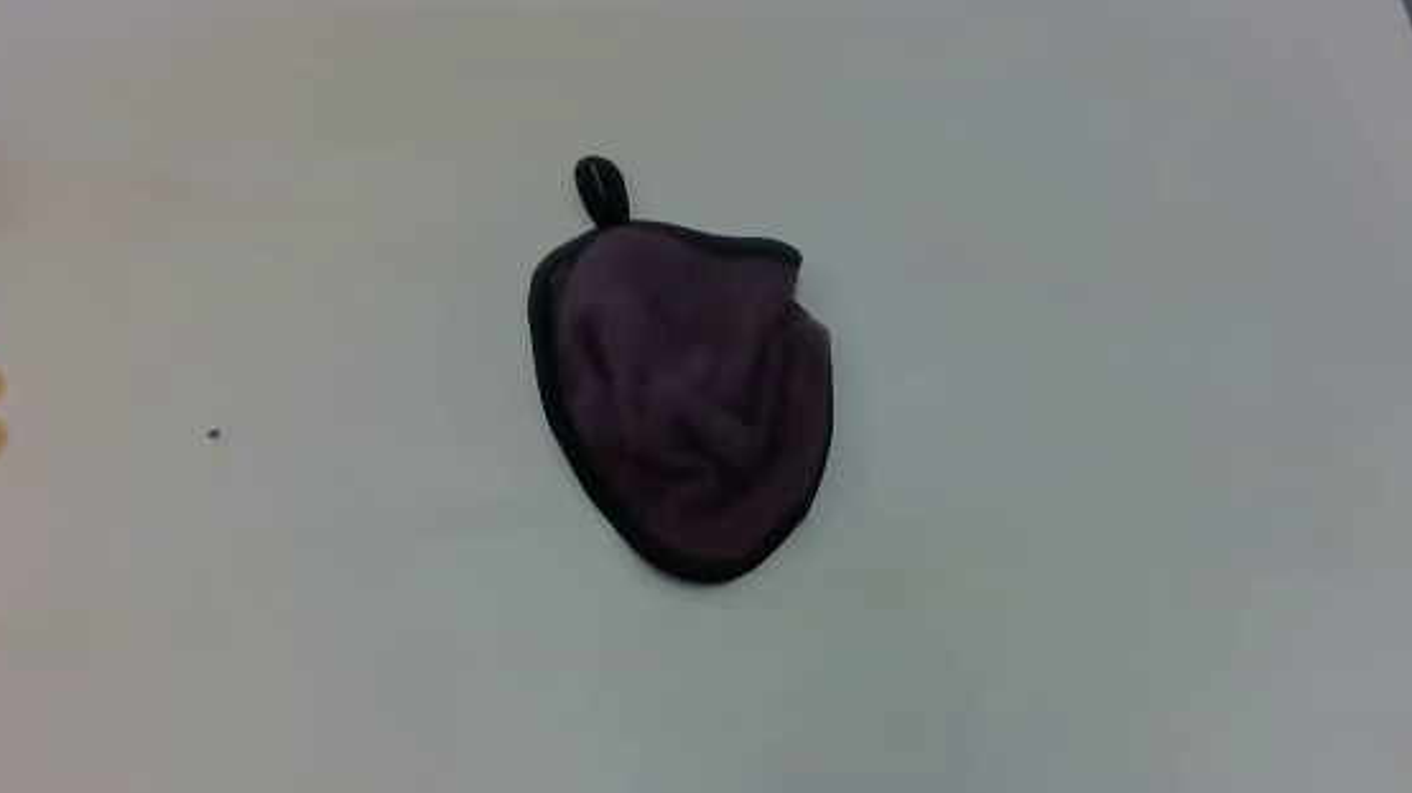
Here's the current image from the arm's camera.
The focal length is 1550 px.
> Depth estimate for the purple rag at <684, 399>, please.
Its depth is about 57.7 cm.
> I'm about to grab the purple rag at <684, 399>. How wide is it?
Roughly 13.1 cm.
